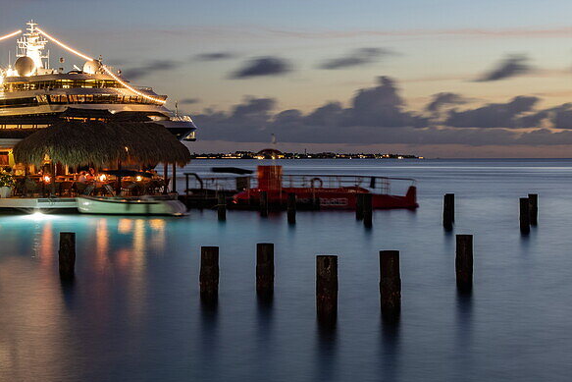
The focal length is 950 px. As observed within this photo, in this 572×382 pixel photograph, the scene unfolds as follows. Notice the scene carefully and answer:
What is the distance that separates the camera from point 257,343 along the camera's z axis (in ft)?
66.7

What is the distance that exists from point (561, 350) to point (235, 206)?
3763 cm

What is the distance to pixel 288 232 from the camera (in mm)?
46245

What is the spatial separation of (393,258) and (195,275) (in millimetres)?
11075

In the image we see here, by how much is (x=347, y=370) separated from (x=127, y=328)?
6.36m

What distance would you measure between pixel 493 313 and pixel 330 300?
225 inches

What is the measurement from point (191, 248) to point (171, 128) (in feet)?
130

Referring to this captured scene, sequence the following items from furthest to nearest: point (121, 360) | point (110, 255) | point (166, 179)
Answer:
1. point (166, 179)
2. point (110, 255)
3. point (121, 360)

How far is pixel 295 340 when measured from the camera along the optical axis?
817 inches

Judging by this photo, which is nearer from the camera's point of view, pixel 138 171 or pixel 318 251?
pixel 318 251

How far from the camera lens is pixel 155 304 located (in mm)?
25572

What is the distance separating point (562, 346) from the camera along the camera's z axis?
21265 millimetres

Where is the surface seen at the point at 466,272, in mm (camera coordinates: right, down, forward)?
(5328, 2400, 28729)

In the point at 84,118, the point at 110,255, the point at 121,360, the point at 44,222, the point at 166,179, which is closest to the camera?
the point at 121,360

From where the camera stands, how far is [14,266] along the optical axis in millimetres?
31994

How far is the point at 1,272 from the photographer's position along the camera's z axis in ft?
100

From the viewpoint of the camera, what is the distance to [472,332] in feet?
74.4

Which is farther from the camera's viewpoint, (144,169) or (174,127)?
(174,127)

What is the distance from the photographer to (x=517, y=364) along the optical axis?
63.8 feet

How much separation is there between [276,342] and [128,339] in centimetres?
335

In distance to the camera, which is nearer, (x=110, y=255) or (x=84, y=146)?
(x=110, y=255)

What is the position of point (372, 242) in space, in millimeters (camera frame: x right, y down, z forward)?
(3838, 2270, 43020)

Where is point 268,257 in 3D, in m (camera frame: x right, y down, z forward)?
(-0.45, 1.66, 23.85)
